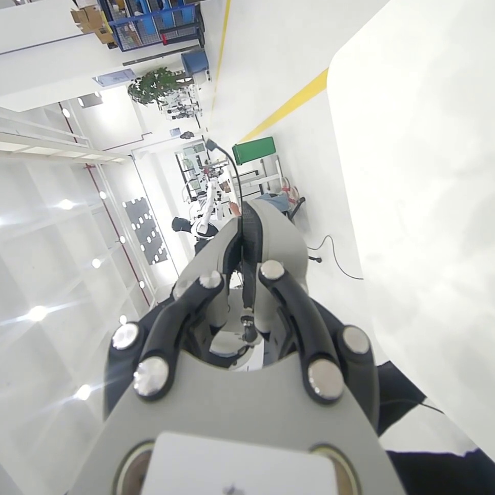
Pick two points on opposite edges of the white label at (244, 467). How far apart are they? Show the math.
Real size ~ 3.5 cm
Endpoints: (148, 467), (333, 467)
Size in the image = 333 - 148 = 185 px
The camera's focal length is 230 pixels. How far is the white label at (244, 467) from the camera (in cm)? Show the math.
Depth = focal length * real size / size in the image = 230 * 3.5 / 185 = 4.4 cm
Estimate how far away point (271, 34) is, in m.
1.917
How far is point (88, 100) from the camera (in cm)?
639.1
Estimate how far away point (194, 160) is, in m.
6.771
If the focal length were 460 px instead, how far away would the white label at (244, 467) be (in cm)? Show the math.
Depth = focal length * real size / size in the image = 460 * 3.5 / 185 = 8.7 cm
